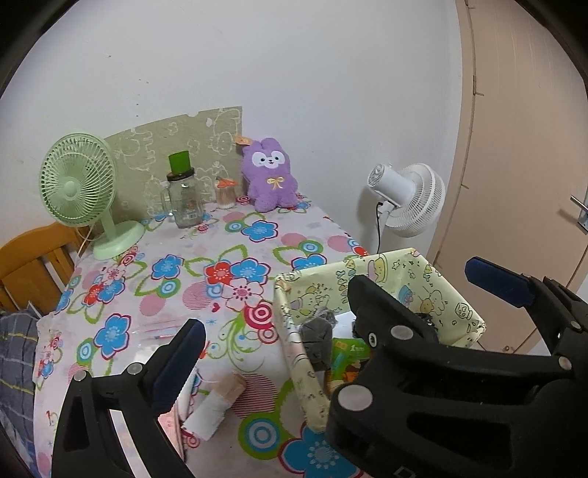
<question>The spot at pixel x=315, y=227 is how far from the camera?</question>
<answer>51.1 cm.</answer>
<question>please estimate depth for the spot at pixel x=162, y=154</question>
<answer>50.5 cm.</answer>
<question>In this picture, how far from the camera is the spot at pixel x=251, y=92?</question>
<answer>50.4 cm.</answer>
<question>Could you estimate how far the spot at pixel x=139, y=93 is from the camera?</question>
<answer>37.0 cm.</answer>
<question>What is the distance between the camera and the spot at pixel x=203, y=170?</question>
<answer>58.8 cm.</answer>
<question>Give me the direct distance from the spot at pixel x=225, y=82 to the spot at pixel x=315, y=227.</question>
<answer>47.6 cm.</answer>
<question>Could you estimate how far the spot at pixel x=318, y=70 is from the camera?</question>
<answer>52.1 cm.</answer>
